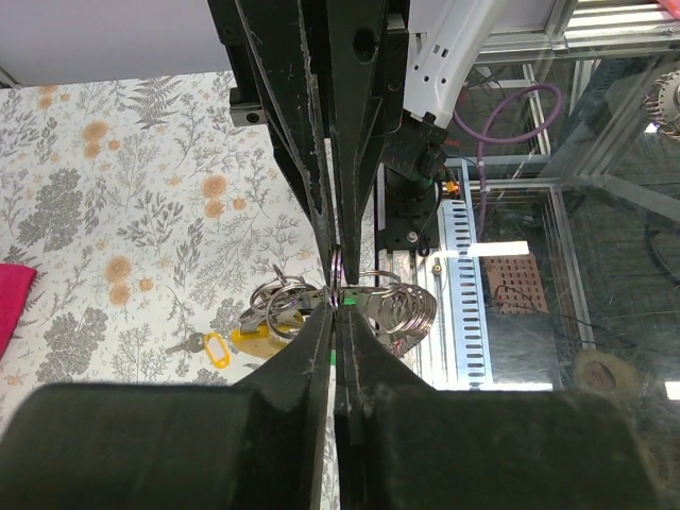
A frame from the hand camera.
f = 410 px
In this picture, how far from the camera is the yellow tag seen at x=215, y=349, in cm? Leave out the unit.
52.3

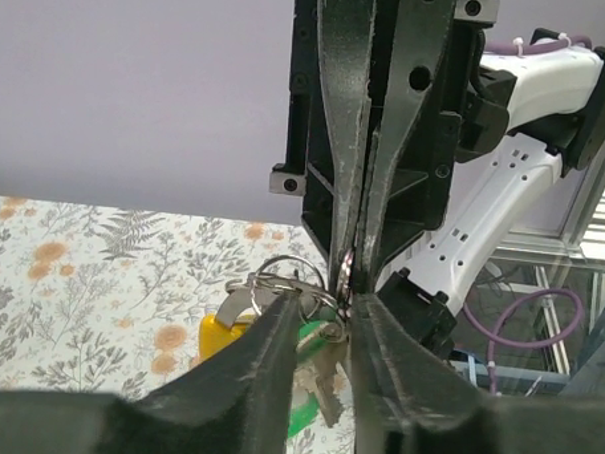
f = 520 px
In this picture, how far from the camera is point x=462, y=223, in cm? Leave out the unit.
51.0

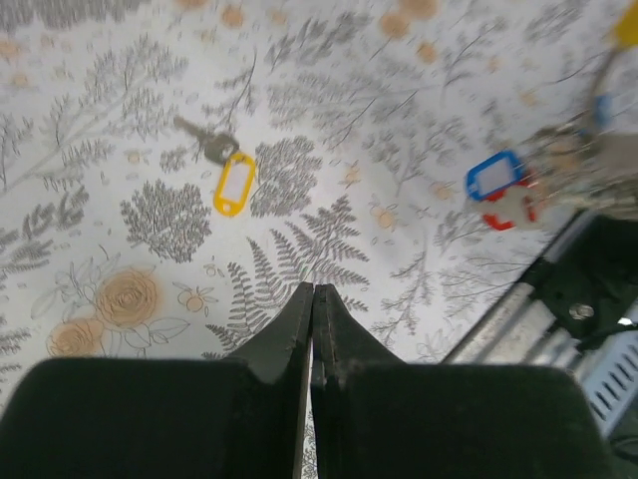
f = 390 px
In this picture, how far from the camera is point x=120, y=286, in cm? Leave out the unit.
25.8

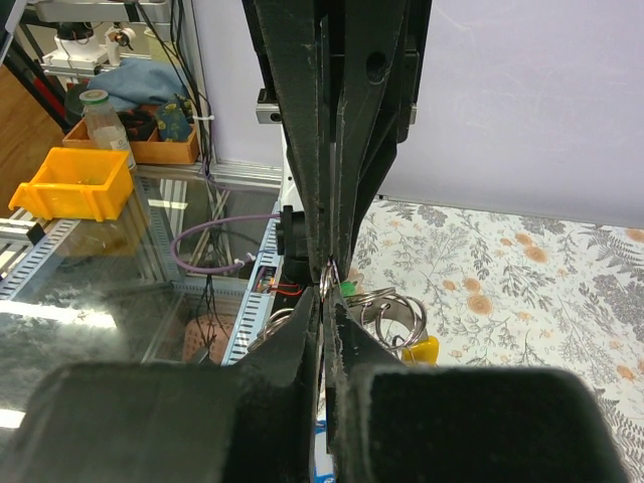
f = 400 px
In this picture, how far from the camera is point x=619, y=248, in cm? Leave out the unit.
73.3

